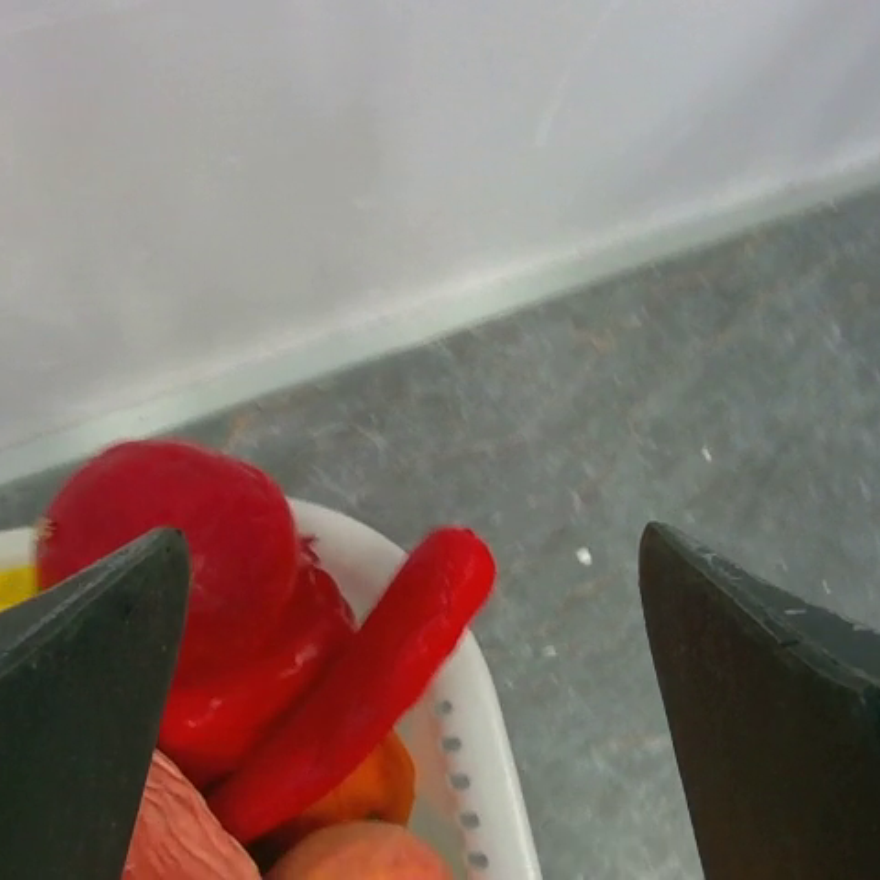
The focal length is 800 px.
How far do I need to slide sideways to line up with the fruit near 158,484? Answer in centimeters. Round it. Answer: Left 7 centimetres.
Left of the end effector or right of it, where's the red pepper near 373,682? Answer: Left.
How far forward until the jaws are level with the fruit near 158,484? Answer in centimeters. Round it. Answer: 5 centimetres.
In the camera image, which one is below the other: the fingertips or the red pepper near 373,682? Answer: The red pepper near 373,682.
